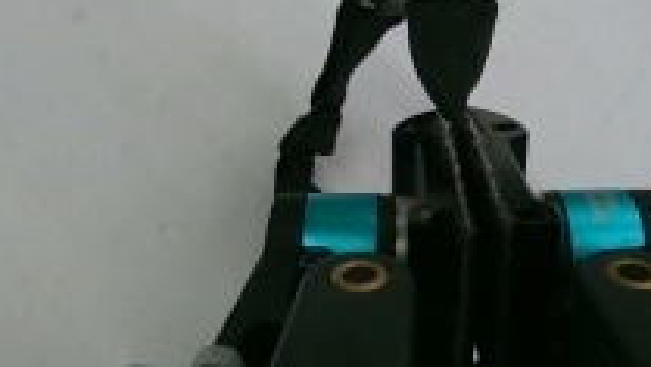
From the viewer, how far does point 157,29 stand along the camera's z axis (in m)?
0.220

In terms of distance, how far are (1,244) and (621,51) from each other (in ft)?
0.646

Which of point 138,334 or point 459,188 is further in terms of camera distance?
point 138,334

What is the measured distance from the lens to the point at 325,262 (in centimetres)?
7.6

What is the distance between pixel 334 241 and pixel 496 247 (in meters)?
0.020

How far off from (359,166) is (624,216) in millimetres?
121

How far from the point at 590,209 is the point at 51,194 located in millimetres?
158

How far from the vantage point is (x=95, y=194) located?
0.196m

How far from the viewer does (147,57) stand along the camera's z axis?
0.216 m

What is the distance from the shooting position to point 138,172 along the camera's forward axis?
0.653ft

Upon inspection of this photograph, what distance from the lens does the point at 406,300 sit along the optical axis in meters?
0.069

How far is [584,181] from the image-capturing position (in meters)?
0.196

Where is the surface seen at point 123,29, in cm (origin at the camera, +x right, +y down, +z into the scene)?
(-6.5, -5.0, 22.0)

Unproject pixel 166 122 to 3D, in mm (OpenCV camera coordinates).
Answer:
(-47, -18, 206)

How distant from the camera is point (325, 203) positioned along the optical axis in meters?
0.091

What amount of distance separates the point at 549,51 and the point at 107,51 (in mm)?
142

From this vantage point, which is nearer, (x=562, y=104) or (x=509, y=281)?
(x=509, y=281)

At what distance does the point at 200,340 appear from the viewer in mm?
179

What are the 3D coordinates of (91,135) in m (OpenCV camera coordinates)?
(-0.068, -0.015, 0.204)

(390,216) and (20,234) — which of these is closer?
(390,216)

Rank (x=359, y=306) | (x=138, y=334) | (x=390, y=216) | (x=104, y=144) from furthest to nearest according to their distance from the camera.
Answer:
(x=104, y=144) → (x=138, y=334) → (x=390, y=216) → (x=359, y=306)

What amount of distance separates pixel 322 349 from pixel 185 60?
16.8cm

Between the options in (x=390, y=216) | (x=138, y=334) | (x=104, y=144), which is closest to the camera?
(x=390, y=216)
